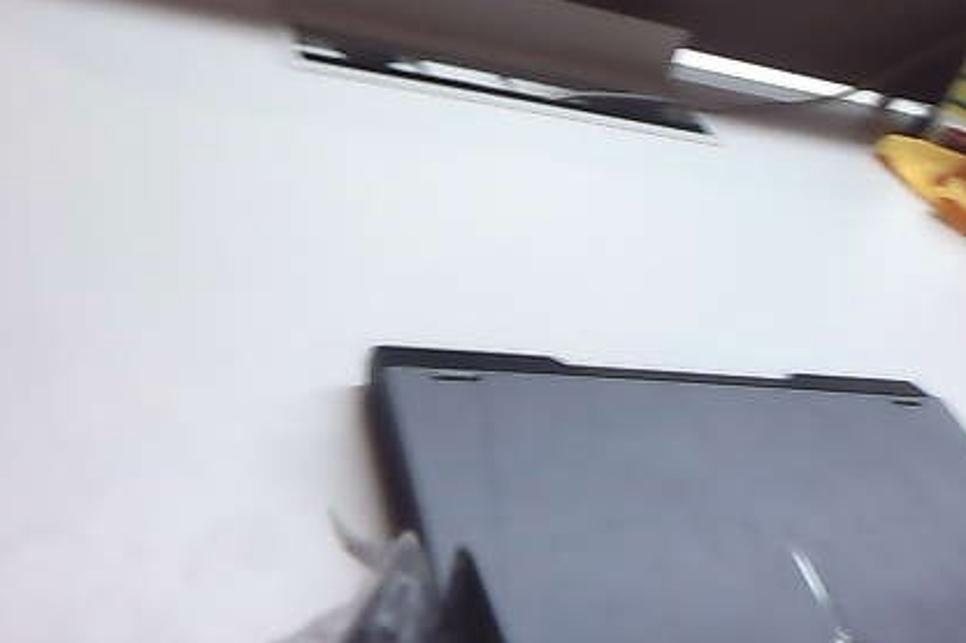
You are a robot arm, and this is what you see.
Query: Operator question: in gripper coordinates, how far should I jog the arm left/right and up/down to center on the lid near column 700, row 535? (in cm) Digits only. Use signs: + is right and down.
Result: +8.2, +29.6
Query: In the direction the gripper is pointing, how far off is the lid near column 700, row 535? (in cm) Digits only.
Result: 27.1
